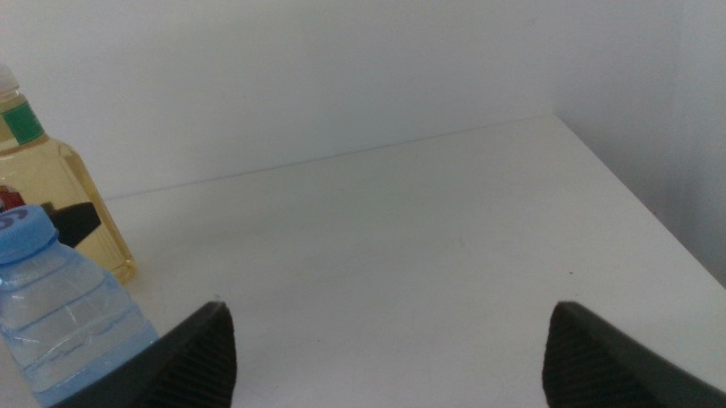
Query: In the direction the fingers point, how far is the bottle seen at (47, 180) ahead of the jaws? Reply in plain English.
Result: 28.7 centimetres ahead.
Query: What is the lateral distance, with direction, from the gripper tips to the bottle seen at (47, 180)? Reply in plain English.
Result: Roughly 25.8 centimetres left.
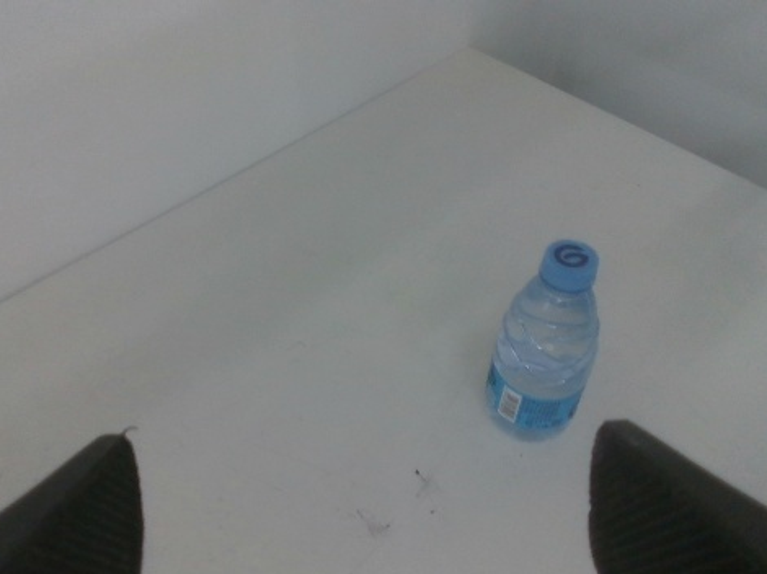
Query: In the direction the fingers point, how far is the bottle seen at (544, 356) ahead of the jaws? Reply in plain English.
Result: 30.9 centimetres ahead.
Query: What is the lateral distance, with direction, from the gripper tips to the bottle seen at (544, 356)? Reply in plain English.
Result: Roughly 12.3 centimetres right.
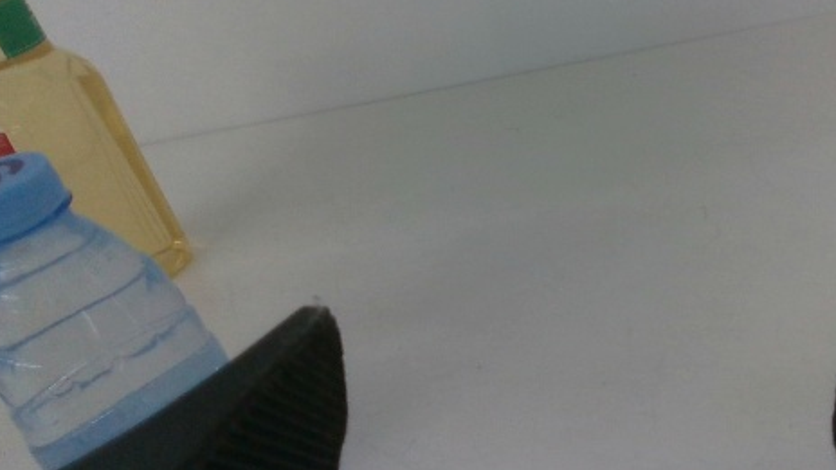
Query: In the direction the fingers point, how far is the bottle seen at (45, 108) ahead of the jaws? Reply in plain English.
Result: 29.3 centimetres ahead.
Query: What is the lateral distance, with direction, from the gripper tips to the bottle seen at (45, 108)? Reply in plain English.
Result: Roughly 26.1 centimetres left.
